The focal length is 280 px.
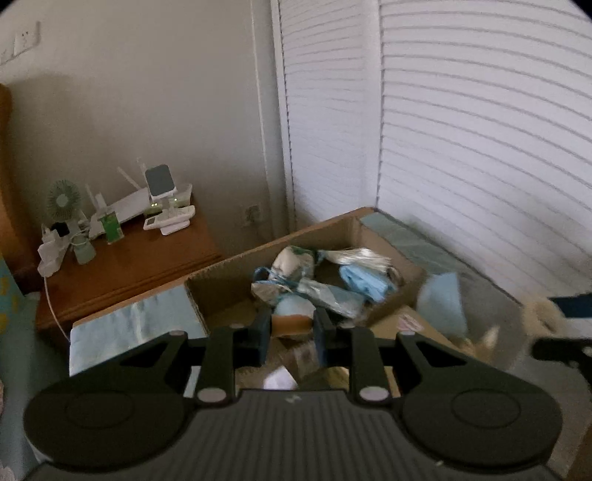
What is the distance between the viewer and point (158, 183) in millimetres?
592

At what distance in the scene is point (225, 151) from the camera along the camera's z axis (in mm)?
844

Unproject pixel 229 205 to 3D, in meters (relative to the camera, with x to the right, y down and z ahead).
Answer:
(-0.223, -0.151, 0.951)

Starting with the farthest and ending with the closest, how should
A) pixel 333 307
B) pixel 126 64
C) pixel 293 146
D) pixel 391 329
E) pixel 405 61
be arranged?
1. pixel 293 146
2. pixel 126 64
3. pixel 405 61
4. pixel 333 307
5. pixel 391 329

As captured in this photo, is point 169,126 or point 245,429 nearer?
point 245,429

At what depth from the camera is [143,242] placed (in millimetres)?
585

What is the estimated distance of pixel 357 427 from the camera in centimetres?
4.8

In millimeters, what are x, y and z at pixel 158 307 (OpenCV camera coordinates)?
(-185, 81, 342)

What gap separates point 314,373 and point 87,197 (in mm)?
821

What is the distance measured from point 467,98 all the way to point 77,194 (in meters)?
0.773

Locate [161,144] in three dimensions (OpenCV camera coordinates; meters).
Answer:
(-0.399, -0.315, 0.727)

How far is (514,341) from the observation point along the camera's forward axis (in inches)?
9.56

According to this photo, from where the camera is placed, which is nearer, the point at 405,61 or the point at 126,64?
the point at 405,61

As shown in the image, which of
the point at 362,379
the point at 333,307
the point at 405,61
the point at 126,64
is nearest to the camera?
the point at 362,379

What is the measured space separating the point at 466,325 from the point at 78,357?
0.501m

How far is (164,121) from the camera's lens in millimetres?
698

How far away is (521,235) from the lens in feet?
0.903

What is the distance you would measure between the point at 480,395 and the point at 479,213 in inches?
14.63

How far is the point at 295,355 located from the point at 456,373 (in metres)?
0.163

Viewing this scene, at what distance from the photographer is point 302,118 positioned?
2.432 feet

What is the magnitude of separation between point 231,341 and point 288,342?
20.1cm

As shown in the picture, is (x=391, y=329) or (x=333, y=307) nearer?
(x=391, y=329)

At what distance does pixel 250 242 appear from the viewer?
1.074 meters
